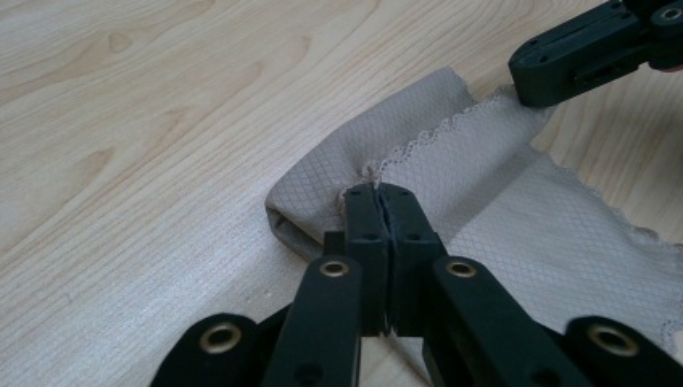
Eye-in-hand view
the cloth located at [500, 210] range from camera: 15.4 centimeters
depth of the spot at [292, 58]: 18.9 centimeters
the cloth located at [500, 210] distance from the spot at [331, 63]: 11.5 centimeters
viewer distance to the spot at [195, 281]: 13.0 centimeters
the spot at [598, 184] observed depth: 17.1 centimeters
the spot at [331, 63] depth (from camera): 19.1 centimeters
depth to the spot at [276, 292]: 13.1 centimeters
